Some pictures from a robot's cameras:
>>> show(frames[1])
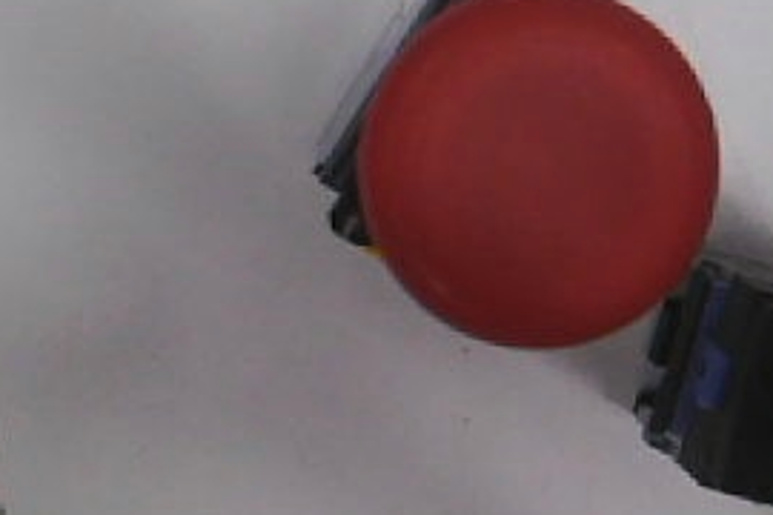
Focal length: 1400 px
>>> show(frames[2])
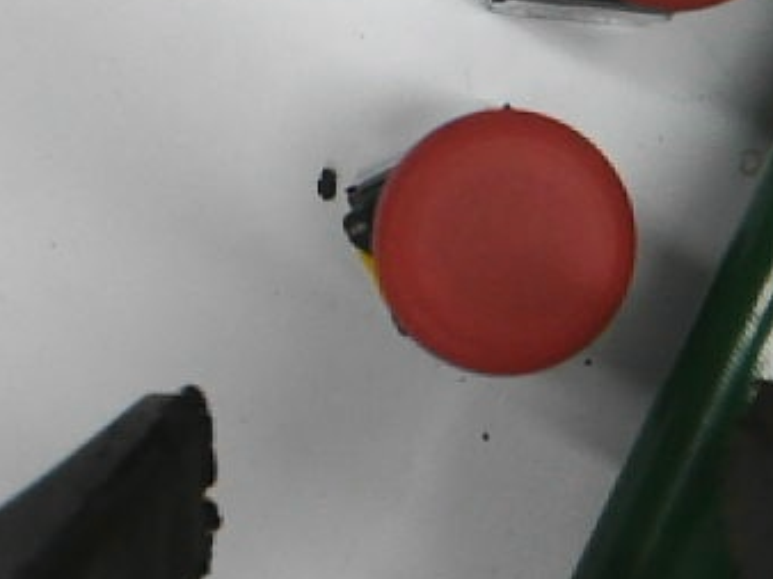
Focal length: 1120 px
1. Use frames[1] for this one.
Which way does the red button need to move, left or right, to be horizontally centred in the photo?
left
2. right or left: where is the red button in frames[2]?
right
